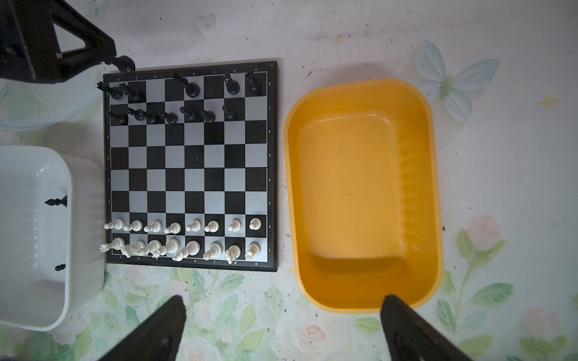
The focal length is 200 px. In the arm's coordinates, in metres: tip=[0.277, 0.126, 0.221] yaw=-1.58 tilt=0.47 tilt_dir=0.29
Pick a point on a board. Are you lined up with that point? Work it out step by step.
Board: at (187, 171)
Going straight down, the gripper lands at: (300, 230)
Gap right in the picture ≈ -0.172 m
Gap up in the picture ≈ 0.074 m
Picture right, in the arm's axes = (cos(yaw), sin(yaw)) = (cos(-1.58), sin(-1.58)) = (-0.009, -1.000)
Picture up, in the arm's axes = (-sin(yaw), cos(yaw)) = (1.000, -0.009)
Move = gap right × picture right + gap up × picture up = -0.172 × (-0.009, -1.000) + 0.074 × (1.000, -0.009) = (0.076, 0.171) m
New position = tip + move = (0.277, 0.126) + (0.076, 0.171) = (0.353, 0.297) m
Distance to move = √(0.076² + 0.171²) = 0.187 m
Lined up (within 0.02 m)? 0.187 ≥ 0.02, so no
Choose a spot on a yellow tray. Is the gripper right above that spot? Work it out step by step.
Yellow tray: at (360, 146)
Going straight down, the gripper lands at: (300, 230)
Gap right in the picture ≈ 0.083 m
Gap up in the picture ≈ 0.105 m
Picture right, in the arm's axes = (cos(yaw), sin(yaw)) = (cos(-1.58), sin(-1.58)) = (-0.009, -1.000)
Picture up, in the arm's axes = (-sin(yaw), cos(yaw)) = (1.000, -0.009)
Move = gap right × picture right + gap up × picture up = 0.083 × (-0.009, -1.000) + 0.105 × (1.000, -0.009) = (0.104, -0.084) m
New position = tip + move = (0.277, 0.126) + (0.104, -0.084) = (0.381, 0.042) m
Distance to move = √(0.104² + (-0.084)²) = 0.134 m
Lined up (within 0.02 m)? 0.134 ≥ 0.02, so no
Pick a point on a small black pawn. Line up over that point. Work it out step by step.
Small black pawn: at (115, 92)
Going straight down, the gripper lands at: (300, 230)
Gap right in the picture ≈ -0.280 m
Gap up in the picture ≈ 0.187 m
Picture right, in the arm's axes = (cos(yaw), sin(yaw)) = (cos(-1.58), sin(-1.58)) = (-0.009, -1.000)
Picture up, in the arm's axes = (-sin(yaw), cos(yaw)) = (1.000, -0.009)
Move = gap right × picture right + gap up × picture up = -0.280 × (-0.009, -1.000) + 0.187 × (1.000, -0.009) = (0.190, 0.278) m
New position = tip + move = (0.277, 0.126) + (0.190, 0.278) = (0.467, 0.404) m
Distance to move = √(0.190² + 0.278²) = 0.337 m
Lined up already (within 0.02 m)? 0.337 ≥ 0.02, so no
